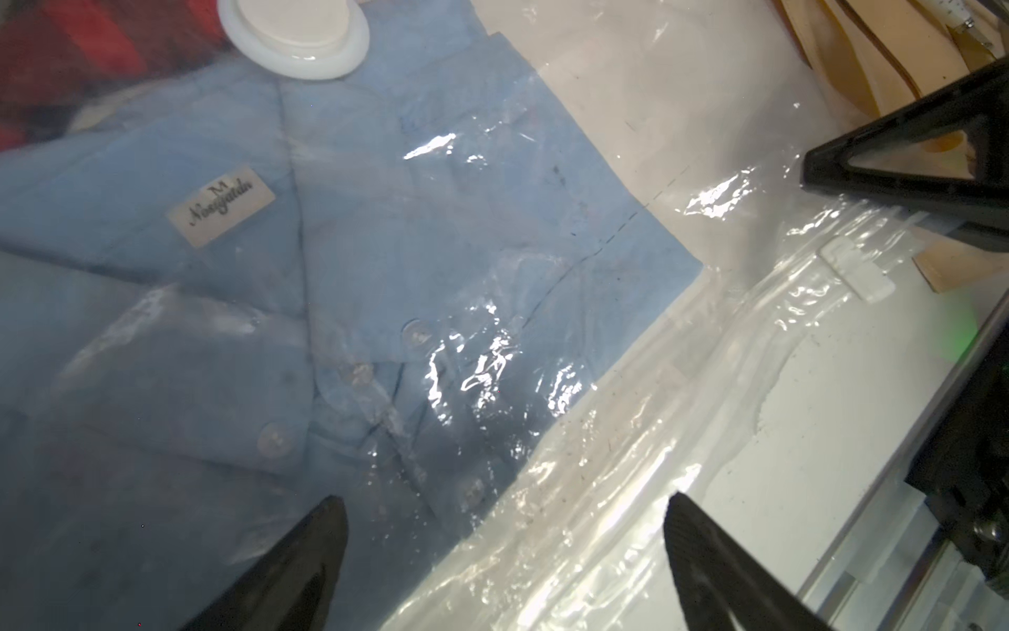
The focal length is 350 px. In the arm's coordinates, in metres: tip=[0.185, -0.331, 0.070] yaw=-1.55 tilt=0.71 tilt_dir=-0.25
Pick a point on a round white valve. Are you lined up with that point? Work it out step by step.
Round white valve: pixel (302, 38)
Where the gripper would land if lowered straight down: (476, 471)
Offset right in the picture ≈ -0.070 m
Offset up in the picture ≈ 0.146 m
Picture right, in the arm's axes = (cos(yaw), sin(yaw)) = (cos(-1.55), sin(-1.55)) = (0.021, -1.000)
Picture up, in the arm's axes = (-sin(yaw), cos(yaw)) = (1.000, 0.021)
Move = offset right · picture right + offset up · picture up = -0.070 · (0.021, -1.000) + 0.146 · (1.000, 0.021) = (0.145, 0.073) m
Goal = tip + move = (0.185, -0.331) + (0.145, 0.073) = (0.330, -0.258) m
Distance to move = √(0.145² + 0.073²) = 0.162 m
Lined up (within 0.02 m)? 0.162 ≥ 0.02, so no
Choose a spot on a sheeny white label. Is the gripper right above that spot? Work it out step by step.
Sheeny white label: pixel (236, 195)
Where the gripper would land if lowered straight down: (476, 471)
Offset right in the picture ≈ -0.090 m
Offset up in the picture ≈ 0.093 m
Picture right, in the arm's axes = (cos(yaw), sin(yaw)) = (cos(-1.55), sin(-1.55)) = (0.021, -1.000)
Picture up, in the arm's axes = (-sin(yaw), cos(yaw)) = (1.000, 0.021)
Move = offset right · picture right + offset up · picture up = -0.090 · (0.021, -1.000) + 0.093 · (1.000, 0.021) = (0.091, 0.092) m
Goal = tip + move = (0.185, -0.331) + (0.091, 0.092) = (0.276, -0.239) m
Distance to move = √(0.091² + 0.092²) = 0.129 m
Lined up (within 0.02 m)? 0.129 ≥ 0.02, so no
